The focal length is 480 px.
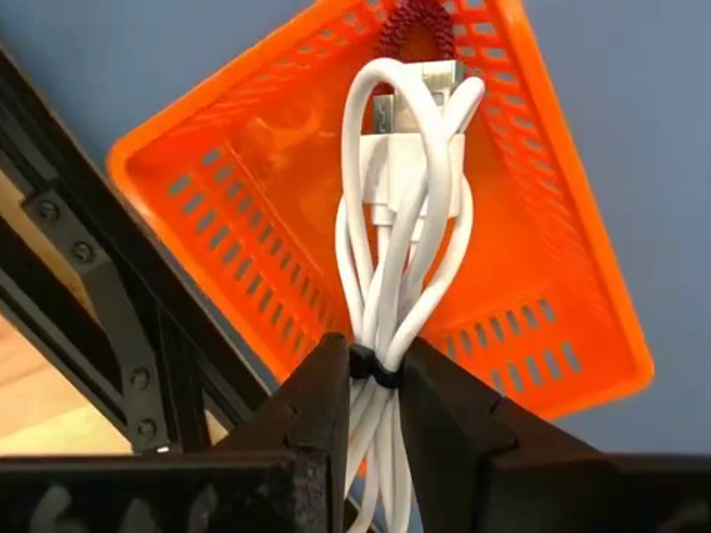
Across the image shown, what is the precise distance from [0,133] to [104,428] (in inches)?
7.42

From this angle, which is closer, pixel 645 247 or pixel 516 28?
pixel 516 28

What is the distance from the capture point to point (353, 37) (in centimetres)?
15.6

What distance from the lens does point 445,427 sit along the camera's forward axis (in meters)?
0.073

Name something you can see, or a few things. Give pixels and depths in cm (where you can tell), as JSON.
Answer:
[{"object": "black tie", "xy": [371, 372]}, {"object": "magenta-pink cable", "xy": [408, 22]}, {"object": "orange tray", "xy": [224, 222], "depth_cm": 17.2}, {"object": "plugs", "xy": [422, 95], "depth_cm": 9.4}]

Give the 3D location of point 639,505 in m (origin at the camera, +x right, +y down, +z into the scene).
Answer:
(0.021, 0.018, 0.037)

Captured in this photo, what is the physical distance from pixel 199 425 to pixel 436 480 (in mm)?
149

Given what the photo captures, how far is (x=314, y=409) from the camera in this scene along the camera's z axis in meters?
0.069

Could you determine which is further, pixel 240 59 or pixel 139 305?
pixel 139 305

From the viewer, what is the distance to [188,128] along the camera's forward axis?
0.139 m

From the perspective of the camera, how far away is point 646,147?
0.615ft

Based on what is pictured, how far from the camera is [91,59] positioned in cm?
17.3

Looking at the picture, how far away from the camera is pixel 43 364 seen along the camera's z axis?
0.257 meters

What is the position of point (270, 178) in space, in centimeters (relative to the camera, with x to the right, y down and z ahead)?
(-3.5, -3.6, 19.7)

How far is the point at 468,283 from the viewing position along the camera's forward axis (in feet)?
0.710

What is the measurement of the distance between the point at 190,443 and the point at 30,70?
15.9 centimetres

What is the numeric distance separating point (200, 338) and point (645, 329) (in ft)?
0.684

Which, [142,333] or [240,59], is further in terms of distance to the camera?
[142,333]
